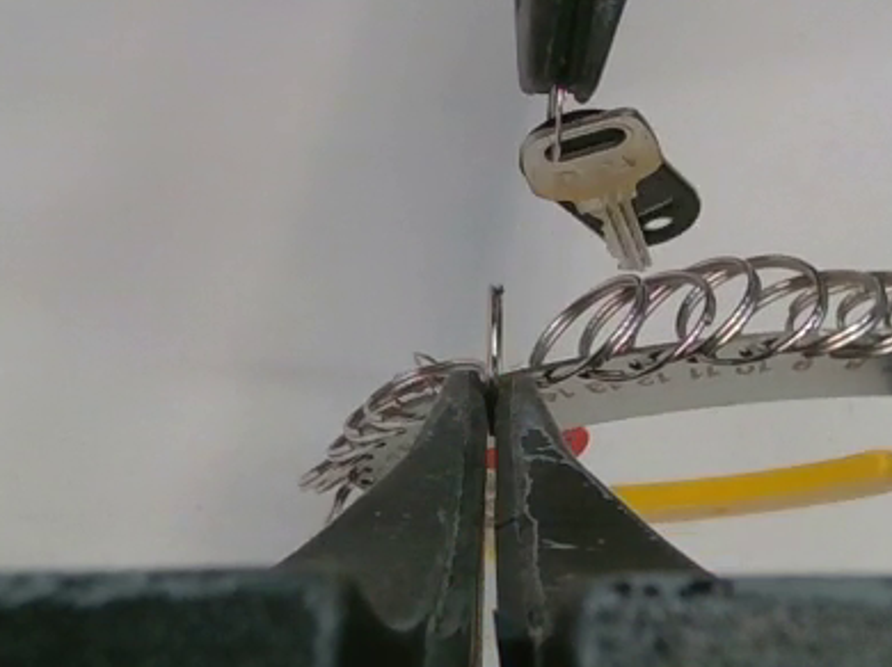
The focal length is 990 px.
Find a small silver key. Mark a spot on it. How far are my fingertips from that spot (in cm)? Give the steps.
Where the fingertips would meet: at (492, 398), depth ≈ 14.9 cm
Small silver key: at (588, 161), depth ≈ 17.9 cm
Ahead = object depth − fingertip depth = 17.9 − 14.9 = 3.0 cm
Right of the fingertips ≈ 1.7 cm
Down from the fingertips ≈ -4.0 cm
Straight-line distance = √(ahead² + right² + down²) = √(3.0² + 1.7² + (-4.0)²) = 5.3 cm
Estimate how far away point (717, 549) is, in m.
0.29
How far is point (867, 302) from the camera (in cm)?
15.3
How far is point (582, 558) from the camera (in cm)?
8.1
